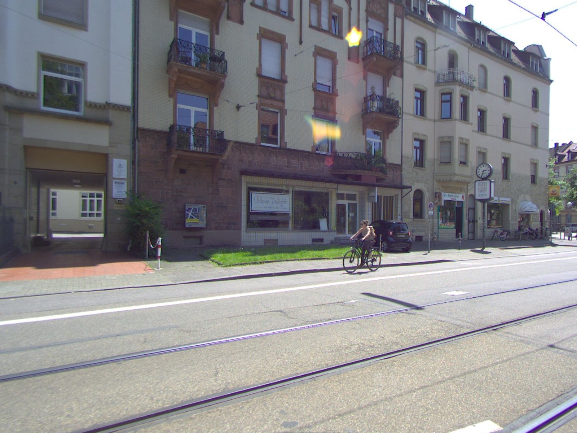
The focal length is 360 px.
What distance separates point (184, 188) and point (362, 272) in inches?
389

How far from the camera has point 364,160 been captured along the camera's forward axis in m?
22.3

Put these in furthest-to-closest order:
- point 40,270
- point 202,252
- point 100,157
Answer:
1. point 100,157
2. point 202,252
3. point 40,270

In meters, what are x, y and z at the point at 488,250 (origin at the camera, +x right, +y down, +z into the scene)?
(11.23, 1.82, 19.27)

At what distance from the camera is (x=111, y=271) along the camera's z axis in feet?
33.2

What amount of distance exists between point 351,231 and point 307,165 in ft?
17.2

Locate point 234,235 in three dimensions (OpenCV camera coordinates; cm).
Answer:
(-267, 90, 1788)

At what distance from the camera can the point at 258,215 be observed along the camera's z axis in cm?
1857

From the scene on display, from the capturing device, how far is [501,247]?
2098 centimetres

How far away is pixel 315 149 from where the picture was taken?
67.7 feet

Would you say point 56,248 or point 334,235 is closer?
point 56,248

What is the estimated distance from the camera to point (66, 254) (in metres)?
13.1

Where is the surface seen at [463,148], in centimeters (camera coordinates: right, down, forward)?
(1316, -493, 2583)

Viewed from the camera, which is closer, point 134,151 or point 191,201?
point 134,151

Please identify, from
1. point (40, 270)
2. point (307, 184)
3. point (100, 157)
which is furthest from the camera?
point (307, 184)

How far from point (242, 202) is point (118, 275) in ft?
29.8

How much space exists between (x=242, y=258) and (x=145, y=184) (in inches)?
263

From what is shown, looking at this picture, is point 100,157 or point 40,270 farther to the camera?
point 100,157

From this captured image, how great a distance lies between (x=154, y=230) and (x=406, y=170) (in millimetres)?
17276

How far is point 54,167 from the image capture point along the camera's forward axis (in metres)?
14.9

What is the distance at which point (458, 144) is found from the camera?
2562 cm

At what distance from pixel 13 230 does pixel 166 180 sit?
18.6 ft

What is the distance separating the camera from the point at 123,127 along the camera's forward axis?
15.3 metres
